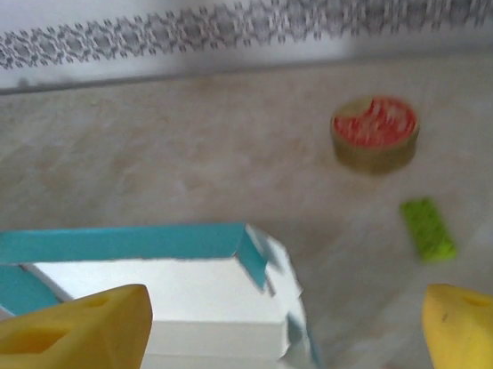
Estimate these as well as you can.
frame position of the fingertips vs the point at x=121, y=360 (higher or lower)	higher
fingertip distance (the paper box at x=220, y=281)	16.3 centimetres
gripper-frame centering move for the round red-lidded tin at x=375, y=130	9.9 centimetres right / 5.5 centimetres down
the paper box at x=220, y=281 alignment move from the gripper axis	4.5 centimetres left / 10.4 centimetres down
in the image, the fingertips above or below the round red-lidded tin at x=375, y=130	below
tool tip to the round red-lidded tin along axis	29.5 centimetres
